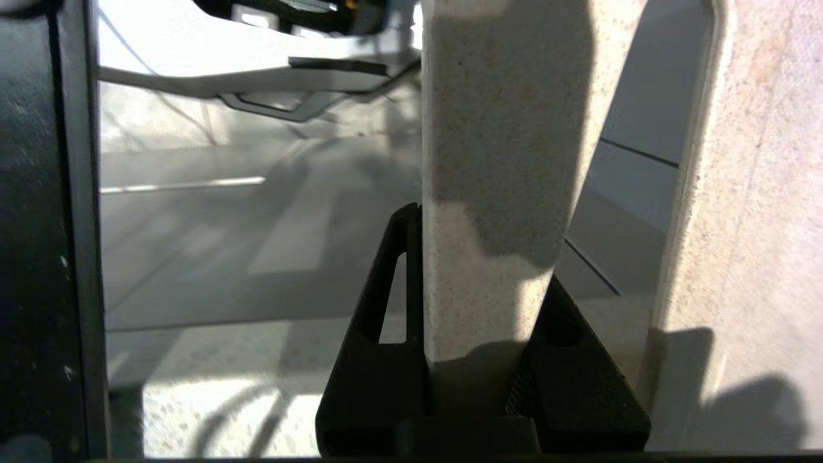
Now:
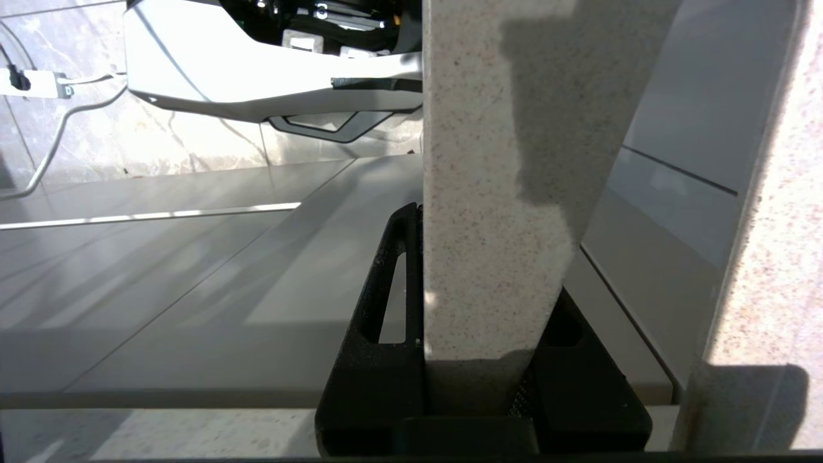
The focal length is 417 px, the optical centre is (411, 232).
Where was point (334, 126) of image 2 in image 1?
[285, 106]
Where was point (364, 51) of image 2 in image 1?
[317, 31]
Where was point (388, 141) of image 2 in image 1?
[337, 123]
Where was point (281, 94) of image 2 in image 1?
[237, 71]
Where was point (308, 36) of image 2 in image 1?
[261, 14]
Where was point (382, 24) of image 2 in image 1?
[333, 7]
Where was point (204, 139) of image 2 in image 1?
[140, 116]
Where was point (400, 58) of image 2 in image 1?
[355, 40]
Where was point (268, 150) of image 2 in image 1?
[212, 129]
